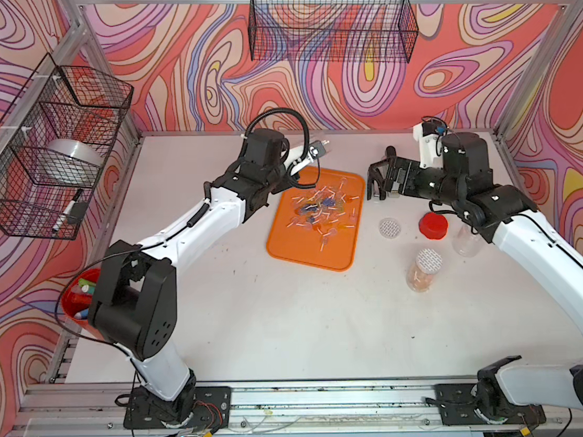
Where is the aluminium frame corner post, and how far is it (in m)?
(544, 51), 1.021 m
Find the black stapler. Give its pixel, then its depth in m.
(373, 192), 1.058 m
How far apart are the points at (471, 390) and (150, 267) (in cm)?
67.0
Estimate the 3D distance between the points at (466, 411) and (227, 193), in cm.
62.2
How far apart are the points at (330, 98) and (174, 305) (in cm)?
83.3
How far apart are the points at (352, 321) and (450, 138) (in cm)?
47.5
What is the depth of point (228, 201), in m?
0.595
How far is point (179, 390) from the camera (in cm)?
63.4
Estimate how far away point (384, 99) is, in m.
1.183
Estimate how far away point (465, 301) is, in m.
0.921
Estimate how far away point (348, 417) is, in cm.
74.0
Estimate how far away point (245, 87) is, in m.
1.138
